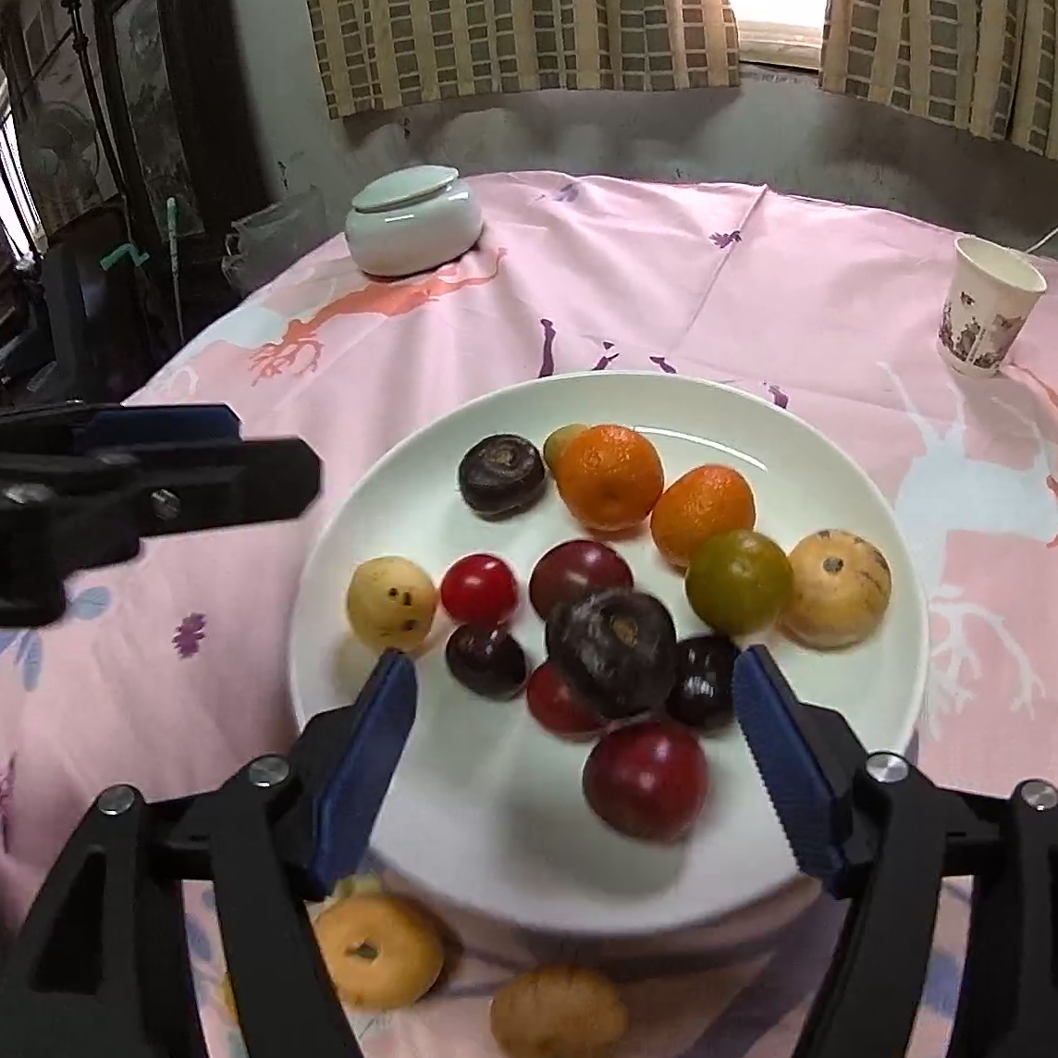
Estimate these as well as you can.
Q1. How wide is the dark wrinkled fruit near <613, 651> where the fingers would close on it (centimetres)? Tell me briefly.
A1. Side to side, the width of the dark wrinkled fruit near <613, 651> is about 3.9 centimetres.

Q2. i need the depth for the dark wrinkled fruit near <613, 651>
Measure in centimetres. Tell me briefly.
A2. The z-distance from the camera to the dark wrinkled fruit near <613, 651> is 16.6 centimetres.

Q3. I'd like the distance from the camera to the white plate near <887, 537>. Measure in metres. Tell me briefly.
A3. In this image, the depth of the white plate near <887, 537> is roughly 0.211 metres.

